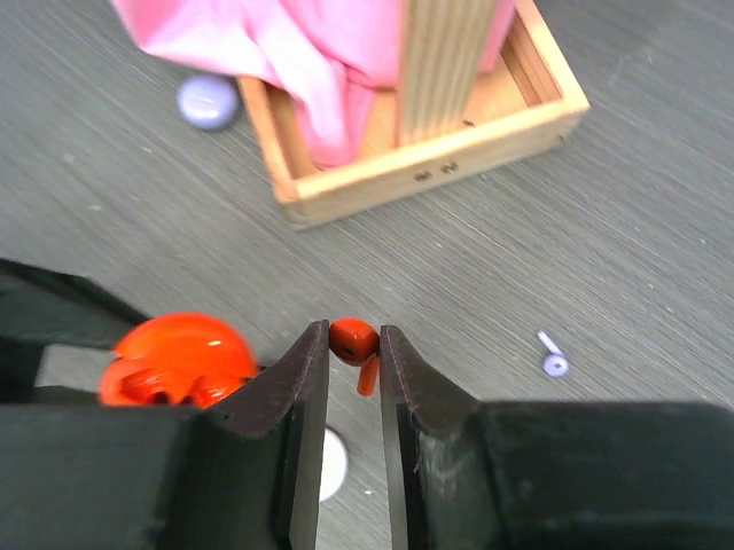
need distance the surface at (204, 148) to the surface at (470, 235)
(in metres)
=> Best guess: 0.235 m.
Tell me the distance between the camera and the surface at (491, 197). (in metres)
=> Around 0.362 m.
For this photo, is the surface at (247, 356) or the surface at (412, 233) closer to the camera?
=> The surface at (247, 356), by the look of it.
Straight-line distance, the surface at (481, 293) to the surface at (412, 233) (metres)?
=> Approximately 0.071 m.
I need the depth offset of the surface at (204, 148) relative to the surface at (504, 351), please. (in metres)
=> by 0.051 m
